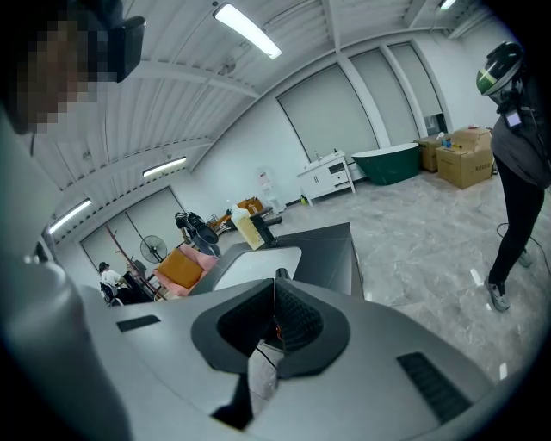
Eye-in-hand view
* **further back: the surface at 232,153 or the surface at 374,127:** surface at 232,153
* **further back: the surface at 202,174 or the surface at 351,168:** surface at 202,174
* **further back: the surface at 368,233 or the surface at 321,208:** surface at 321,208
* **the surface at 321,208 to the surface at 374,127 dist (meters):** 2.0
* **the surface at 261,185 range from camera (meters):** 3.3
